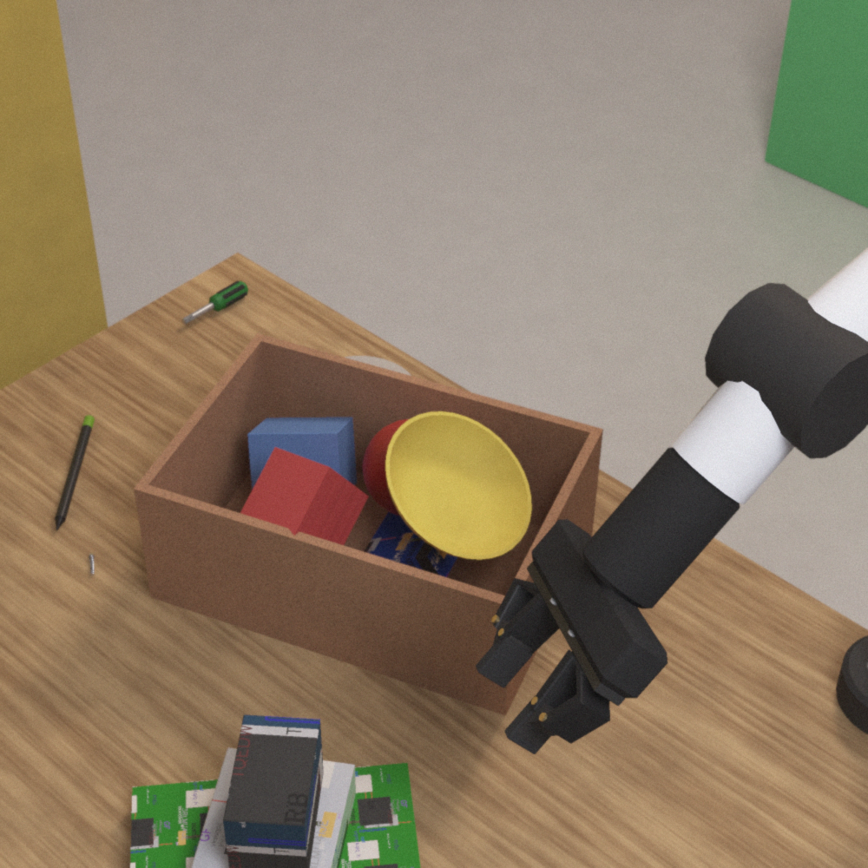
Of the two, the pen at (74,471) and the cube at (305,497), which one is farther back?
The pen.
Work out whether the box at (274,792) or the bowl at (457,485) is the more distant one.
The bowl.
